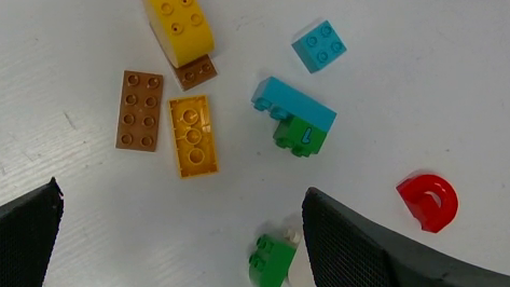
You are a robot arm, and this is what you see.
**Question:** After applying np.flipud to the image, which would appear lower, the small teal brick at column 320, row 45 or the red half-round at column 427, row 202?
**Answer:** the small teal brick

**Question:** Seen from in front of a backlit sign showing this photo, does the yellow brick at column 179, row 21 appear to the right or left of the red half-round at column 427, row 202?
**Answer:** left

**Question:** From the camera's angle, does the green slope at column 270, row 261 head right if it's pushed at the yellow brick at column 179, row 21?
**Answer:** no

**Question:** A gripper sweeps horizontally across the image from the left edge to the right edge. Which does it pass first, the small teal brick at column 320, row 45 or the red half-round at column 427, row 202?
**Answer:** the small teal brick

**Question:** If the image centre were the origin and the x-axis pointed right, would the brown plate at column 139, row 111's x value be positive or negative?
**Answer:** negative

